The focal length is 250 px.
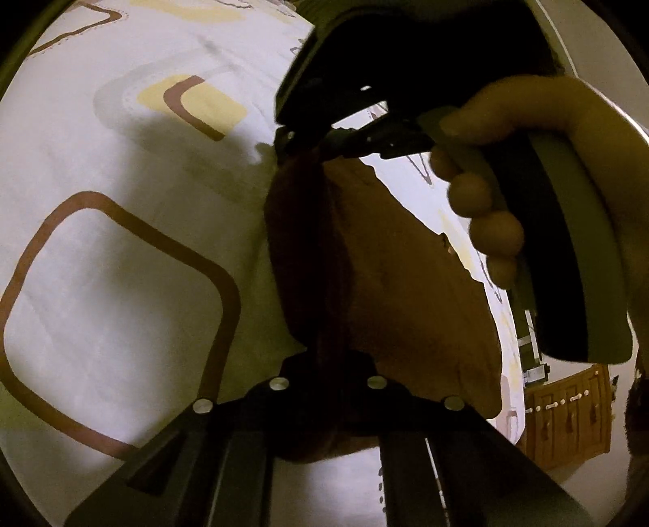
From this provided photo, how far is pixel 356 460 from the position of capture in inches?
4.53

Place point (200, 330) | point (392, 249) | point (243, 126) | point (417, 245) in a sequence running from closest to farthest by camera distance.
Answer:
1. point (200, 330)
2. point (243, 126)
3. point (392, 249)
4. point (417, 245)

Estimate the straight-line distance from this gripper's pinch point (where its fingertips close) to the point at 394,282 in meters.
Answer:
0.091

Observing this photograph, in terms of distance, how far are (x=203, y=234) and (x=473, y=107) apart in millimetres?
129

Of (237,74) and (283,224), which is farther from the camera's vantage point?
(237,74)

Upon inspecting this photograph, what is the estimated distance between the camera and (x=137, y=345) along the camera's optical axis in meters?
0.072

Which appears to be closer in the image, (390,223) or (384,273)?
(384,273)

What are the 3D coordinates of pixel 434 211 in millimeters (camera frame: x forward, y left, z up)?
(451, -212, 122)

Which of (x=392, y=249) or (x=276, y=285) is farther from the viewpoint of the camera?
(x=392, y=249)

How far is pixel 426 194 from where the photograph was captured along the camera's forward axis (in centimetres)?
46.3

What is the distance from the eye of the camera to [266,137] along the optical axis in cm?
18.0

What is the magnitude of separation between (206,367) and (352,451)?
93 millimetres

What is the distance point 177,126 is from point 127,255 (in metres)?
0.100

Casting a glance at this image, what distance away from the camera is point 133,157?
0.095m

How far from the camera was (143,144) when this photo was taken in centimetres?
10.1

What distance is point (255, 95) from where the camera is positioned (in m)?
0.197

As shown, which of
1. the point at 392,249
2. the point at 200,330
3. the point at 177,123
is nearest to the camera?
the point at 200,330

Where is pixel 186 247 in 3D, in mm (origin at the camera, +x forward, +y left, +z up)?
(105, 67, 12)

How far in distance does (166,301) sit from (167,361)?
0.025 metres

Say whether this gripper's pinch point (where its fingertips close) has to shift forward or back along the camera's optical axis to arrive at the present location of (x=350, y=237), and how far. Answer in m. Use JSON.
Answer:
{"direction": "forward", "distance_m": 0.052}

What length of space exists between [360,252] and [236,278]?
3.80 inches

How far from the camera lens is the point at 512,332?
2.409ft

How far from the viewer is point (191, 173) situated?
4.73 inches

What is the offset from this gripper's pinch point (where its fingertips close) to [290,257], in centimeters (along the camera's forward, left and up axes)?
(0.2, 1.9, 4.3)

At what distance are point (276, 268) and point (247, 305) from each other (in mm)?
26

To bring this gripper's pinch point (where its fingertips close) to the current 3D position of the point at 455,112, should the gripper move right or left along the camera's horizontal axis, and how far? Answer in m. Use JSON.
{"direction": "right", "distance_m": 0.044}

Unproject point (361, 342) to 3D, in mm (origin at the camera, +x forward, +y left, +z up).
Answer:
(144, -20, -42)
